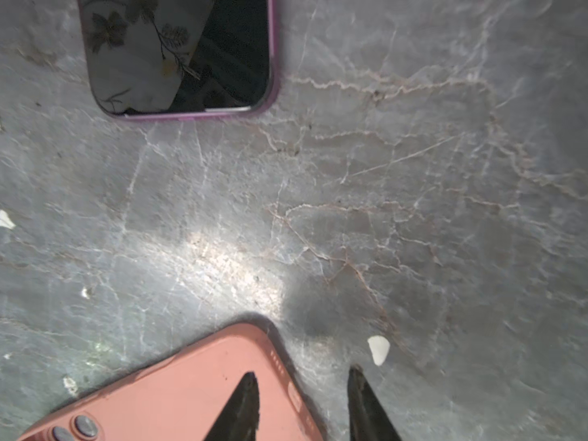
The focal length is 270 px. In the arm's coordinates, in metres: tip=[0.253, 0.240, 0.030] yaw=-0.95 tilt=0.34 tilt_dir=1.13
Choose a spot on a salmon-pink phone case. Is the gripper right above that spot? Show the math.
Salmon-pink phone case: at (151, 414)
Spot straight below the gripper: (306, 348)
Error right in the image ≈ -0.077 m
Error up in the image ≈ -0.041 m
Image right, in the arm's axes = (cos(yaw), sin(yaw)) = (cos(-0.95), sin(-0.95)) = (0.582, -0.813)
Image up, in the arm's axes = (-sin(yaw), cos(yaw)) = (0.813, 0.582)
Move = error right × image right + error up × image up = -0.077 × (0.582, -0.813) + (-0.041) × (0.813, 0.582) = (-0.078, 0.039) m
Target = tip + move = (0.253, 0.240) + (-0.078, 0.039) = (0.175, 0.279) m
Distance to move = √((-0.078)² + 0.039²) = 0.087 m
Lined up (within 0.02 m)? 0.087 ≥ 0.02, so no
